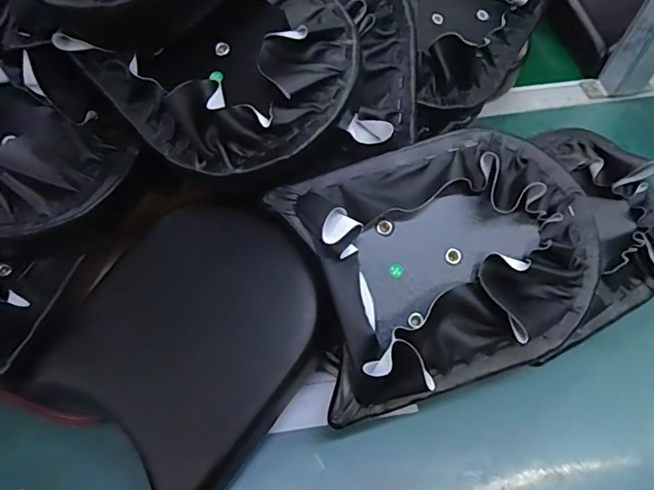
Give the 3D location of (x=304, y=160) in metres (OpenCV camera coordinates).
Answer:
(-0.018, -0.068, 0.401)

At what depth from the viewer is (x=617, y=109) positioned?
0.623m

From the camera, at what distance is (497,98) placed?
61.0 centimetres

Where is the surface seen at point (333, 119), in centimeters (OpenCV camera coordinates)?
(0.5, -8.7, 34.7)

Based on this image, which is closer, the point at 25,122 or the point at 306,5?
the point at 306,5

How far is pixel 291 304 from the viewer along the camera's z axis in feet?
1.225

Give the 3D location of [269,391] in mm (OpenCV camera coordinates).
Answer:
(-40, 103, 355)

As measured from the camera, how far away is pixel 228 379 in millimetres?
374

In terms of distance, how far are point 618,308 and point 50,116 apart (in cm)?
50.8

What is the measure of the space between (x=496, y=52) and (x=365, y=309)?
0.315 meters

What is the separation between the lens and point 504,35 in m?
0.507

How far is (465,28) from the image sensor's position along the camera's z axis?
1.656ft

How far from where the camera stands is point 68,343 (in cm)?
39.6

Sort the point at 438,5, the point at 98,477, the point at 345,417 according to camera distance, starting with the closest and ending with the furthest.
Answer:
the point at 345,417, the point at 98,477, the point at 438,5

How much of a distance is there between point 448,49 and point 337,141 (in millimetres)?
147

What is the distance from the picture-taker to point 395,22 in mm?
405

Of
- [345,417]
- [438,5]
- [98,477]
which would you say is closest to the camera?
[345,417]

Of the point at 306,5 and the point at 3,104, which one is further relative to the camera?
the point at 3,104

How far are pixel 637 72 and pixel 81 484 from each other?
2.326 ft

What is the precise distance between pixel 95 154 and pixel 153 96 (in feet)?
0.244

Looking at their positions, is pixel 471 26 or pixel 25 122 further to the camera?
pixel 471 26

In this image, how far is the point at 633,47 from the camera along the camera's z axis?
1.893 feet

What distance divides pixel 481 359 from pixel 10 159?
0.370 metres
